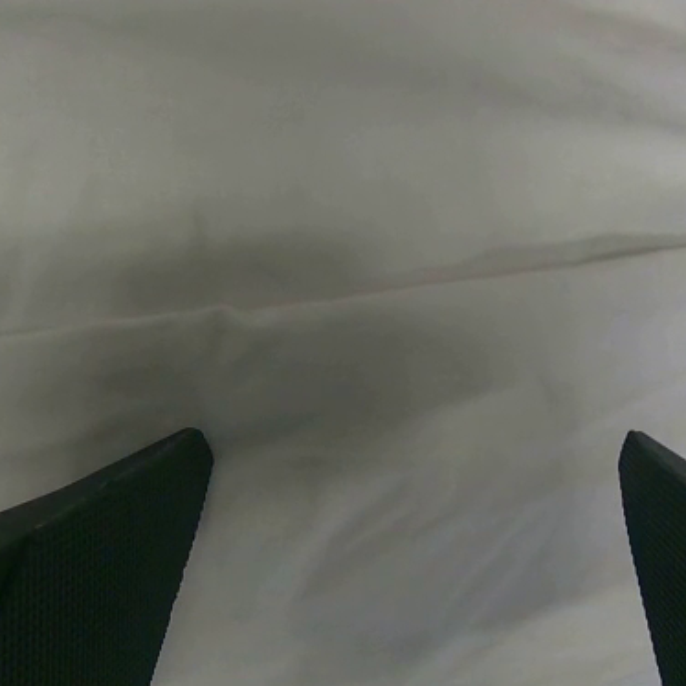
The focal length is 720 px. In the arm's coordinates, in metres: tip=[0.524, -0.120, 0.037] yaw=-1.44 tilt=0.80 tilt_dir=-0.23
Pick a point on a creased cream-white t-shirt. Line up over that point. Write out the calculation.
Creased cream-white t-shirt: pixel (457, 191)
Where the gripper would land: (390, 428)
Error right in the image ≈ 0.014 m
Error up in the image ≈ 0.053 m
Image right, in the arm's axes = (cos(yaw), sin(yaw)) = (cos(-1.44), sin(-1.44)) = (0.130, -0.991)
Image up, in the arm's axes = (-sin(yaw), cos(yaw)) = (0.991, 0.130)
Move = error right · image right + error up · image up = 0.014 · (0.130, -0.991) + 0.053 · (0.991, 0.130) = (0.054, -0.007) m
Target = tip + move = (0.524, -0.120) + (0.054, -0.007) = (0.578, -0.127) m
Length of the move = √(0.054² + (-0.007)²) = 0.054 m
Lined up before moving (within 0.02 m)? 0.054 ≥ 0.02, so no
